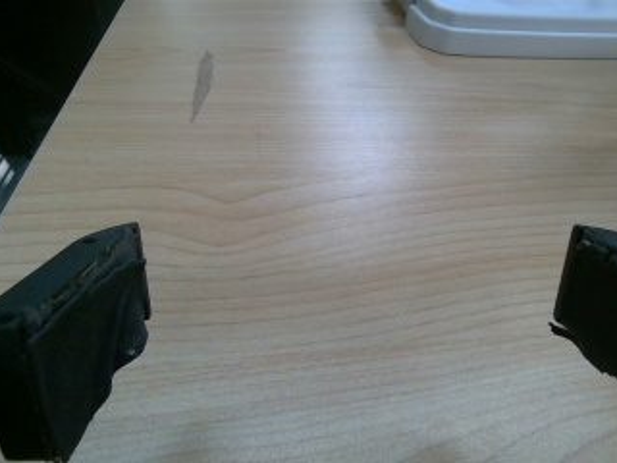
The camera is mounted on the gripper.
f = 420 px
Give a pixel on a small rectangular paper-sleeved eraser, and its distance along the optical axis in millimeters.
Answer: I can't tell, because I don't see any small rectangular paper-sleeved eraser.
Estimate the distance that separates the grey scuff located at [201, 83] and the point at [542, 87]. Measure in millimeters.
Answer: Around 219 mm.
